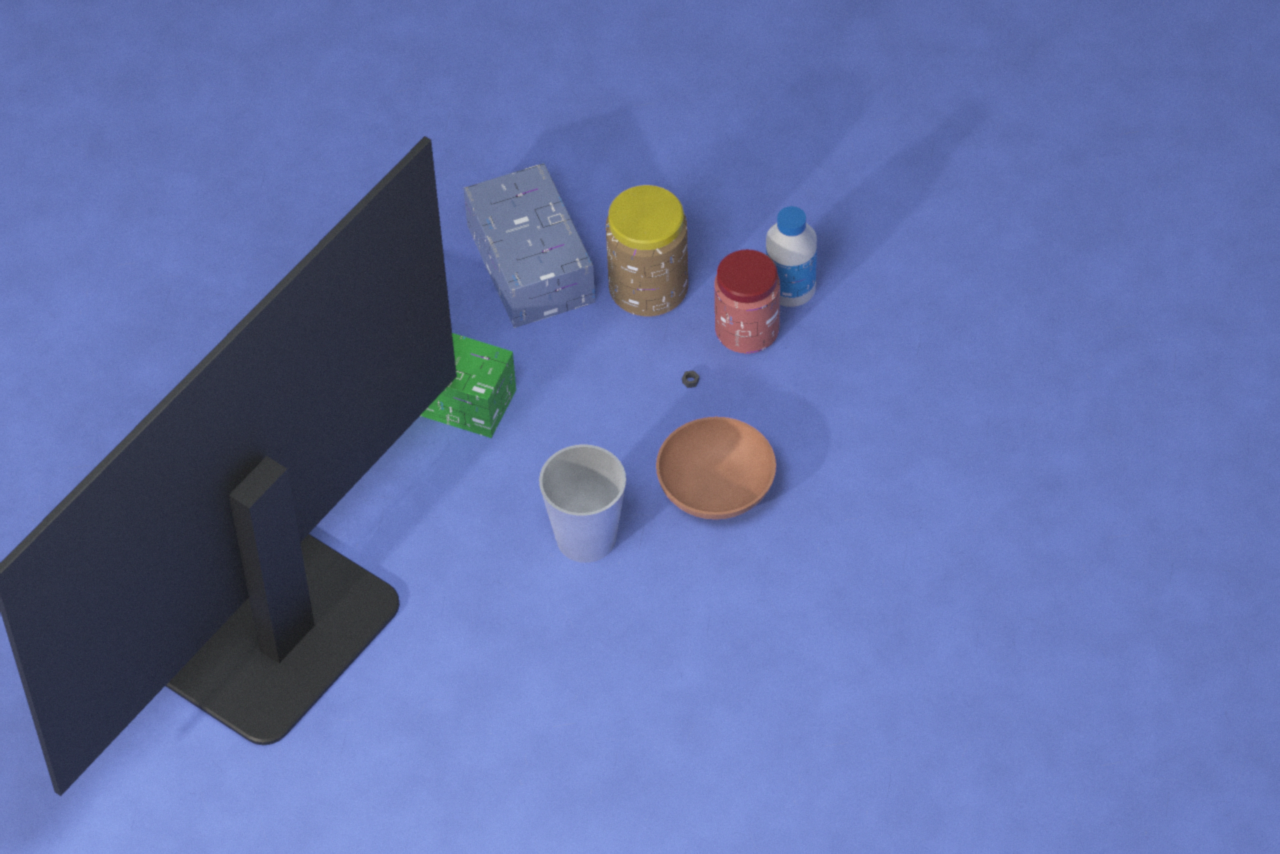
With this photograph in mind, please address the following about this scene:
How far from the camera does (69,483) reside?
381.2cm

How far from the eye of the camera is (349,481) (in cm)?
366.1

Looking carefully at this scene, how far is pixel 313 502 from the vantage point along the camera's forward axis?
142.39 inches

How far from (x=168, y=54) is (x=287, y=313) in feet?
2.806

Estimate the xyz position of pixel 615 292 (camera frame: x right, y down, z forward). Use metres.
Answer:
(-0.026, -0.141, 3.908)

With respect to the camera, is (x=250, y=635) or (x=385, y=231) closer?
(x=385, y=231)

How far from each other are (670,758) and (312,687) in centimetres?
35.9

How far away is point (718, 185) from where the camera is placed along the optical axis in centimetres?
402.2

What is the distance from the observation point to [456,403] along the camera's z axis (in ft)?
12.483

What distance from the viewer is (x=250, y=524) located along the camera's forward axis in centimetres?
347.2

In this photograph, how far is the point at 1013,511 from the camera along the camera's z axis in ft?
12.348

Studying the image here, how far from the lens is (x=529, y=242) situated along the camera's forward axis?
3898 mm

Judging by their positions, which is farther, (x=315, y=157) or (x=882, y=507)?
(x=315, y=157)

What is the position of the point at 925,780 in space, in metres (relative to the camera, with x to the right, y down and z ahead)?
(0.275, 0.340, 3.583)

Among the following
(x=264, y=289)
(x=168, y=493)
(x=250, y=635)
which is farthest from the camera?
(x=264, y=289)

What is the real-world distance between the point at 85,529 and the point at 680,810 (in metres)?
0.668

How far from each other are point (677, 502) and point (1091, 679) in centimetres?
44.8
